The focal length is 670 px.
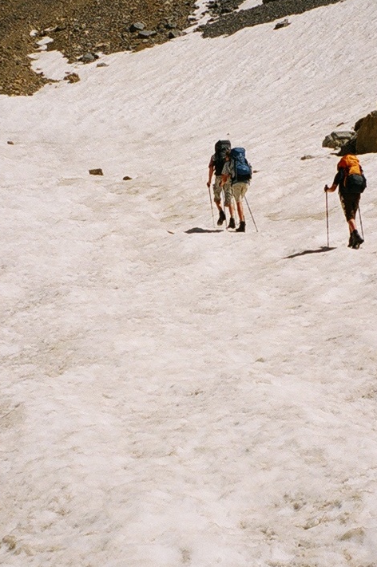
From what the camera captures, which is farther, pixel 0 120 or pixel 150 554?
pixel 0 120

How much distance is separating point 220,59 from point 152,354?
78.2 ft

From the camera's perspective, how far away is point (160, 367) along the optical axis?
356 inches

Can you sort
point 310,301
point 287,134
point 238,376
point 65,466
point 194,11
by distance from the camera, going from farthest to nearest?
point 194,11, point 287,134, point 310,301, point 238,376, point 65,466

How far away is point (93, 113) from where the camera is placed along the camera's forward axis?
27009mm

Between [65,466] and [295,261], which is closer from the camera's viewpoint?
[65,466]

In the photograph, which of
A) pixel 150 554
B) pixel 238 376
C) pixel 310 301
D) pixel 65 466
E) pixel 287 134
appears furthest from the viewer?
pixel 287 134

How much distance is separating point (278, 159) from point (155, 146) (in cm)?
519

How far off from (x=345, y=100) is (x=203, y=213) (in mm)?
9973

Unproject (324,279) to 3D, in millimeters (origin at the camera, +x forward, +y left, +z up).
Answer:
(11573, -2299, 55)

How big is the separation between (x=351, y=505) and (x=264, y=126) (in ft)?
63.4

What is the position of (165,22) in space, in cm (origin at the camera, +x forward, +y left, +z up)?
(3610, 124, 1375)

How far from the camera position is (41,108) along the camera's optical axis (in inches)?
1088

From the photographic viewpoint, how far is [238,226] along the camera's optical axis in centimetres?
1505

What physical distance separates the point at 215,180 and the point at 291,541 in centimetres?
1160

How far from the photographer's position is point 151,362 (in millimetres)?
9186

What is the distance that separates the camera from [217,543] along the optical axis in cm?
549

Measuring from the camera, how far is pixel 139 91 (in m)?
28.9

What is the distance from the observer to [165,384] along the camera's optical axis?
854 centimetres

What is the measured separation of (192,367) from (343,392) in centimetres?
208

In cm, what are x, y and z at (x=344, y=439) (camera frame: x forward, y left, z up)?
(679, -156, -157)

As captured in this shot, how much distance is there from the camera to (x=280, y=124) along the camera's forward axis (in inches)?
922

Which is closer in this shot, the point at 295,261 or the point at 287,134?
the point at 295,261
